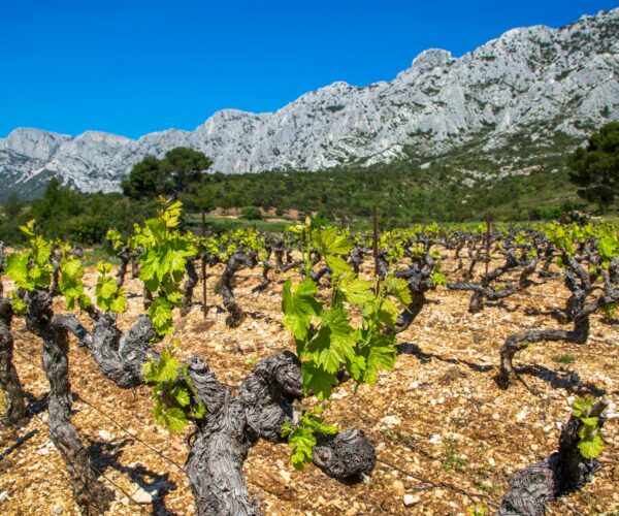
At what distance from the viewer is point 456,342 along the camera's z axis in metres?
10.2

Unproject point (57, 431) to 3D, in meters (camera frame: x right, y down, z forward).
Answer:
(-2.96, 2.04, 4.73)

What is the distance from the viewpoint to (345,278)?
2.59 meters

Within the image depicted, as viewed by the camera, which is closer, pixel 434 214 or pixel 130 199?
pixel 130 199

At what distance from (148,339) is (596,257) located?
1574cm

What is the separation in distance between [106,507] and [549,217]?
59.1 metres

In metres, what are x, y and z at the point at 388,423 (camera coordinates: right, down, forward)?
(1.32, 2.77, 6.75)

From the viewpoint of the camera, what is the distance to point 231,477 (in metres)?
3.13

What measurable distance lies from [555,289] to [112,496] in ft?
51.7

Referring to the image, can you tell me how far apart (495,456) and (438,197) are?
7694 centimetres

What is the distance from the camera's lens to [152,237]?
2.80 metres

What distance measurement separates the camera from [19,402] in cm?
692

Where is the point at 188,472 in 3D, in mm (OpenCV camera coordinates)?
(-988, 1744, 3289)

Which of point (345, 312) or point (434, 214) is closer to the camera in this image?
point (345, 312)

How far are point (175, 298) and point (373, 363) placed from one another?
1590 millimetres

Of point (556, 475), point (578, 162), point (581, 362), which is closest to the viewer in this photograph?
point (556, 475)

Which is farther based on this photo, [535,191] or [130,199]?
[535,191]

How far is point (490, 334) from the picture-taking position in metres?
10.7

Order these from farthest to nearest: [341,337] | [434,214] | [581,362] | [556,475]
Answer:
[434,214], [581,362], [556,475], [341,337]

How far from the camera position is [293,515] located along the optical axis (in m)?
4.77

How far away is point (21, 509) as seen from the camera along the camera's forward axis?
503 centimetres

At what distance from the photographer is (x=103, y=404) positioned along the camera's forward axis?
7.67 meters

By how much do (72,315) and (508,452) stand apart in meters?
6.46
